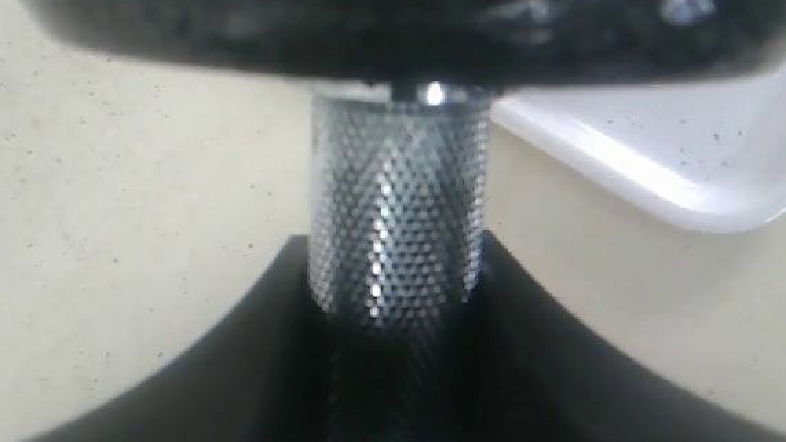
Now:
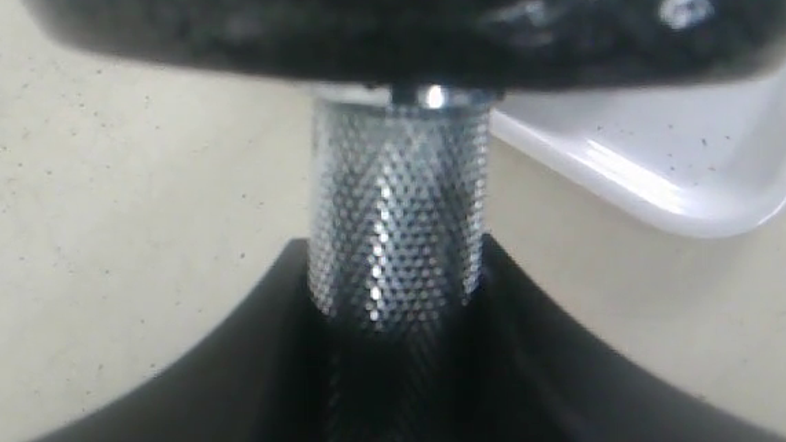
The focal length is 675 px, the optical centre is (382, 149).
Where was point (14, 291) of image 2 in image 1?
[23, 278]
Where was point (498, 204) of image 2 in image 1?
[507, 197]
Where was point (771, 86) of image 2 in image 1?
[784, 81]
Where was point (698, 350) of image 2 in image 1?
[707, 346]
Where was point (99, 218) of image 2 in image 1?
[108, 206]
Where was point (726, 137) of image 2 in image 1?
[737, 132]
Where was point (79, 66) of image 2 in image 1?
[88, 55]
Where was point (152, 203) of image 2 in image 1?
[160, 192]
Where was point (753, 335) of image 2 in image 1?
[762, 331]
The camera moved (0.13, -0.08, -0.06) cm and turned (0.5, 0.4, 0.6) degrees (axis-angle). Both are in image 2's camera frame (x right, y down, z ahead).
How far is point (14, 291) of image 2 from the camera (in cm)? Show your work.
In image 1: (23, 278)
Lens distortion: small
With the camera's turn undone = (23, 278) rotated by (-0.5, -0.4, -0.6) degrees = (18, 288)
Shift in x = 18 - 14 = 4 px, too small to triangulate
Depth by eye: about 23.3 cm
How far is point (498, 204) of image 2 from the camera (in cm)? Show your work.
In image 1: (507, 197)
Lens distortion: small
With the camera's turn undone = (507, 197) rotated by (-0.5, -0.4, -0.6) degrees = (503, 202)
Shift in x = 503 - 498 = 5 px, too small to triangulate
Depth by eye: about 22.3 cm
